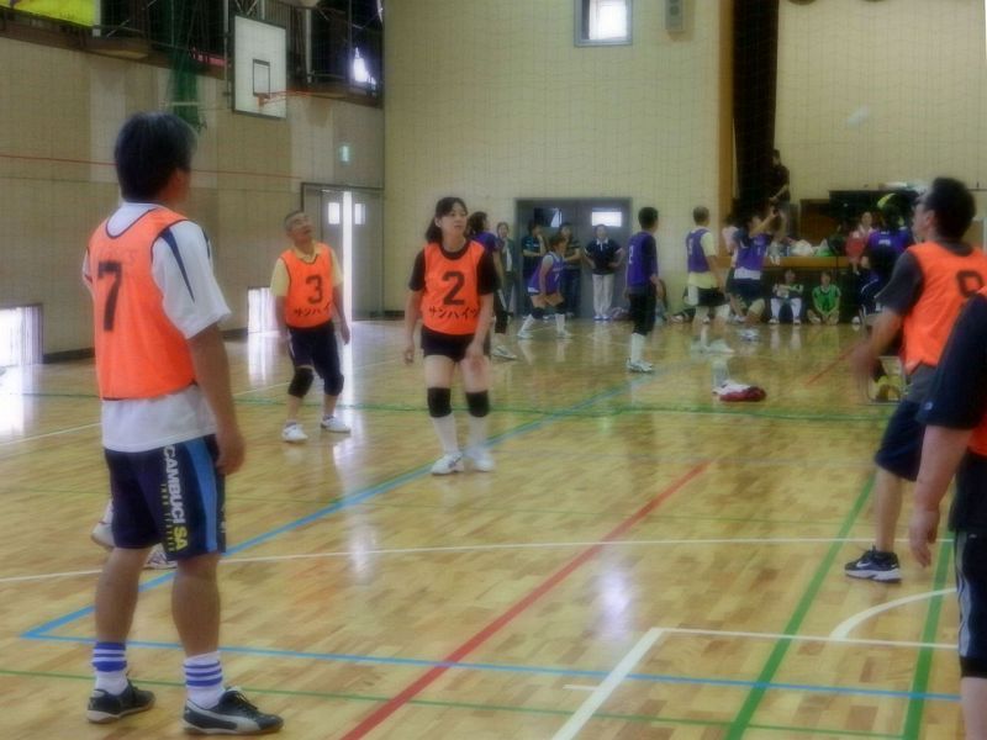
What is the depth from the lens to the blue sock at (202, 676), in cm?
418.0
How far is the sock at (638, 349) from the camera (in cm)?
1610.0
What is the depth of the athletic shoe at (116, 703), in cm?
435.0
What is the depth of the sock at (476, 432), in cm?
897.0
